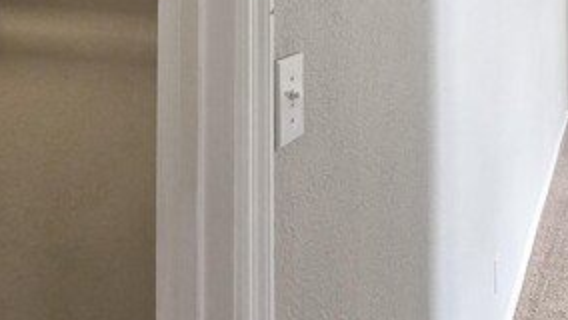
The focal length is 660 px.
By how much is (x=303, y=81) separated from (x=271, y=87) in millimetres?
120

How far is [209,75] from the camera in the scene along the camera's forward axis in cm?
68

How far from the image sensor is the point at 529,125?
3.10 m

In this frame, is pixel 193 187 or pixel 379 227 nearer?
pixel 193 187

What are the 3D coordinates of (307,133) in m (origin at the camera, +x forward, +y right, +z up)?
(0.86, 0.03, 0.04)

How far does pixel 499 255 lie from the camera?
231 centimetres

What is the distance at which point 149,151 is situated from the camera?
152cm

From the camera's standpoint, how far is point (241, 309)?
709 millimetres

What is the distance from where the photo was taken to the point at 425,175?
4.57 feet

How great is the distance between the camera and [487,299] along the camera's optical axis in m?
2.09

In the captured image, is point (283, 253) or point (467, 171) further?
point (467, 171)

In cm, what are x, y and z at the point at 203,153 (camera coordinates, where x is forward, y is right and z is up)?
(69, -8, 1)

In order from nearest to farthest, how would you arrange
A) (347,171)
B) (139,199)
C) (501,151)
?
(347,171)
(139,199)
(501,151)

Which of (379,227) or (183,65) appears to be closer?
(183,65)

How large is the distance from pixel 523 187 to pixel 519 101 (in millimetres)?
431

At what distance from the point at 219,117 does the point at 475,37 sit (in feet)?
4.22

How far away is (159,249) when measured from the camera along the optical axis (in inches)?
29.1

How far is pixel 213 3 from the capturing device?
67 centimetres

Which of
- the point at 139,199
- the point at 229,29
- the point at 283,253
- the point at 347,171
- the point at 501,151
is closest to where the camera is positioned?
the point at 229,29

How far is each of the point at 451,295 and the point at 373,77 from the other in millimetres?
776

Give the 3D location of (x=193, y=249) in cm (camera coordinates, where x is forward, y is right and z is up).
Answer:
(71, -9, -9)

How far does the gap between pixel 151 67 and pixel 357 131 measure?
615 millimetres

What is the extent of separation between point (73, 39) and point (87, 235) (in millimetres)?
453
